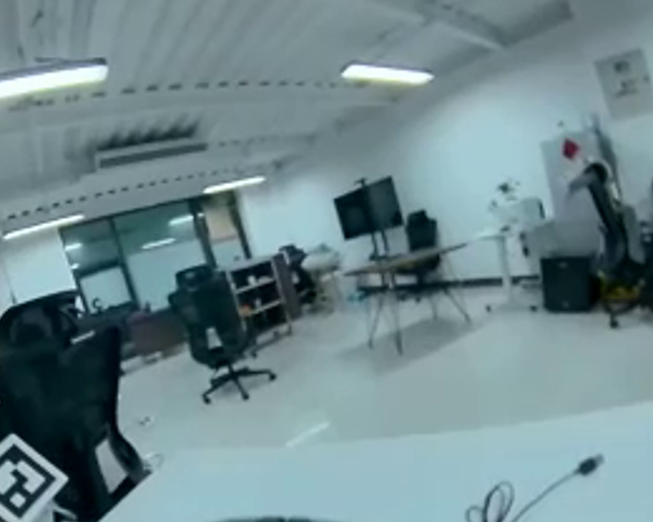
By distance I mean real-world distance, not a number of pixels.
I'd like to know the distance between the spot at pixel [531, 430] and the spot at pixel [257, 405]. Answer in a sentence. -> The spot at pixel [531, 430] and the spot at pixel [257, 405] are 2.42 meters apart.
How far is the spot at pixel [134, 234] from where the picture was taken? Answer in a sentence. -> The distance from the camera to the spot at pixel [134, 234] is 4.27 meters.
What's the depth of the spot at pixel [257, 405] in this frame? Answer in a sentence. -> The spot at pixel [257, 405] has a depth from the camera of 2.57 meters.
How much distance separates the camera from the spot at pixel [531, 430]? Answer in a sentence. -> The camera sees the spot at pixel [531, 430] at a depth of 0.43 meters.
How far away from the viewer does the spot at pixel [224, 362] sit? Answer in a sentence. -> From the lens, the spot at pixel [224, 362] is about 2.77 meters away.
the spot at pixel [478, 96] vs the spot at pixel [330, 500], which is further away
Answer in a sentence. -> Between the spot at pixel [478, 96] and the spot at pixel [330, 500], the greater distance from the camera belongs to the spot at pixel [478, 96].
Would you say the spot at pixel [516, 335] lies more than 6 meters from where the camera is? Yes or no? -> no
